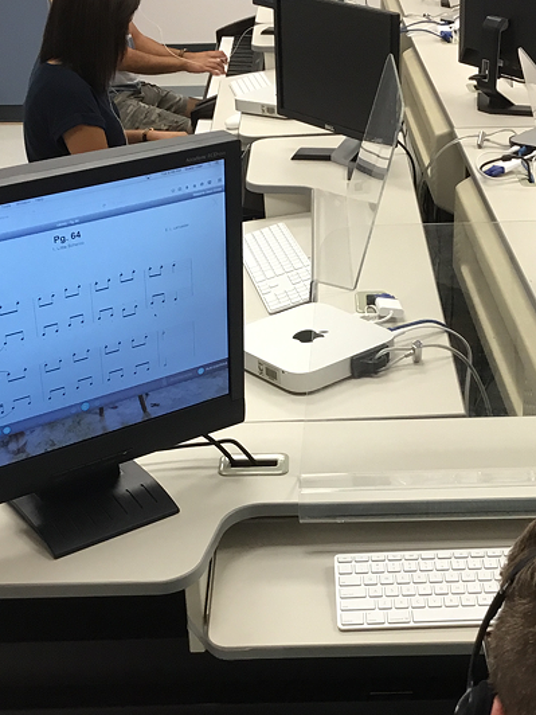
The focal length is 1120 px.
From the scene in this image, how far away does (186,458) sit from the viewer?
1563 millimetres

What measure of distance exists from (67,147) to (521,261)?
1507 mm

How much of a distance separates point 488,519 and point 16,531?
2.04 feet

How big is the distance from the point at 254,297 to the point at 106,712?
1.13m

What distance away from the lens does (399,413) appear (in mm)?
1797

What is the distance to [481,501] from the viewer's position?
1427 mm

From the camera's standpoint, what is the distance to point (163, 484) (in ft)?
4.91

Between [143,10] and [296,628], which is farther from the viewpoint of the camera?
[143,10]

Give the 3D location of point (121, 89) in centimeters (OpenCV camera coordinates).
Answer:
(-58, -106, 454)

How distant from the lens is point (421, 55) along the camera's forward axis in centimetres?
427

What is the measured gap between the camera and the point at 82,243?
1296mm

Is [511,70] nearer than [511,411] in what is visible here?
No

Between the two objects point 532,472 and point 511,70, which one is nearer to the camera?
point 532,472

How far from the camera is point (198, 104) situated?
15.3 ft

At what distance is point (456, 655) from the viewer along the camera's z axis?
137 centimetres

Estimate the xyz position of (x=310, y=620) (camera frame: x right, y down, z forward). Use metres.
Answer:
(0.05, 0.32, 1.34)

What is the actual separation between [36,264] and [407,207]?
1.80 metres

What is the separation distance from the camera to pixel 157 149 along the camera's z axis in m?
1.31

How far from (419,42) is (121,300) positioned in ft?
11.3

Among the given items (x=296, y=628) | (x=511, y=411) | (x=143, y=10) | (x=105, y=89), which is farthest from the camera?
(x=143, y=10)

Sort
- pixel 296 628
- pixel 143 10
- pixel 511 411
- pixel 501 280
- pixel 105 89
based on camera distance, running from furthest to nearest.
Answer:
pixel 143 10 → pixel 105 89 → pixel 501 280 → pixel 511 411 → pixel 296 628

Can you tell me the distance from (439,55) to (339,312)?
8.32ft

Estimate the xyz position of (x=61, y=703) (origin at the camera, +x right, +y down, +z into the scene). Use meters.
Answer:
(-0.25, 0.43, 1.39)
